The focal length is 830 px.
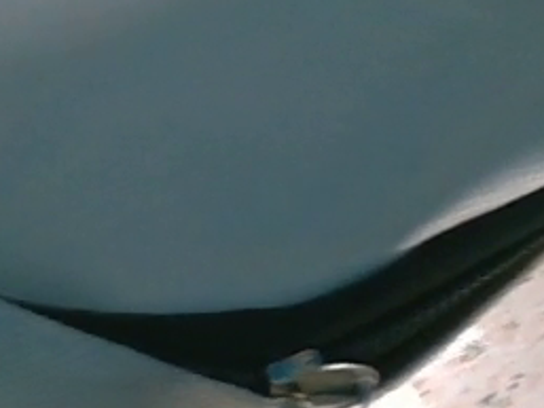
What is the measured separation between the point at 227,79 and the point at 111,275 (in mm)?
39

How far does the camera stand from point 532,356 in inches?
7.87

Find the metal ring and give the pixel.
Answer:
(320, 383)

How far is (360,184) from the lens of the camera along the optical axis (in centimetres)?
15.0

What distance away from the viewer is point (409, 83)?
0.152 meters

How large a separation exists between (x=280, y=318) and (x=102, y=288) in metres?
0.032

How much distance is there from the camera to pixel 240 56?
144 millimetres

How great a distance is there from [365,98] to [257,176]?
0.92 inches

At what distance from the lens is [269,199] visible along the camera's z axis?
146 millimetres

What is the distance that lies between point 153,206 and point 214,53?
0.090 ft

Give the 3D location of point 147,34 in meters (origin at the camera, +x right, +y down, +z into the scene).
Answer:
(-0.021, -0.027, 0.138)

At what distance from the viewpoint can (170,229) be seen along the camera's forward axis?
14.1cm

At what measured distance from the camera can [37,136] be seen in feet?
0.440

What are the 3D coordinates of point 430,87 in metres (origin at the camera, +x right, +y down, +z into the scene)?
(0.027, -0.020, 0.152)

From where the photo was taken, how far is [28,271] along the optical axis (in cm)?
13.3
